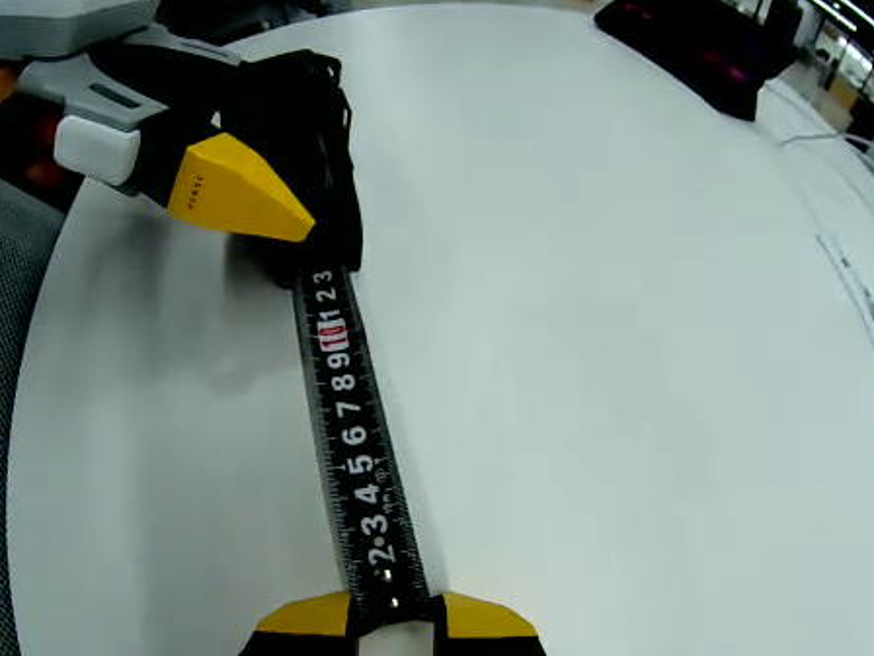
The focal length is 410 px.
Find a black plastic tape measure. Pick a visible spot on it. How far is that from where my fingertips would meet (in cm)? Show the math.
Where the fingertips would meet: at (409, 576), depth ≈ 12.5 cm
Black plastic tape measure: at (373, 526), depth ≈ 11.4 cm
Forward = object depth − fingertip depth = 11.4 − 12.5 = -1.1 cm
Right of the fingertips ≈ -1.1 cm
Down from the fingertips ≈ -2.2 cm
Distance = √(forward² + right² + down²) = √((-1.1)² + (-1.1)² + (-2.2)²) = 2.7 cm
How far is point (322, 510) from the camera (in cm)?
13.7
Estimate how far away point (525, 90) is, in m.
0.229
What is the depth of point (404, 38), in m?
0.277
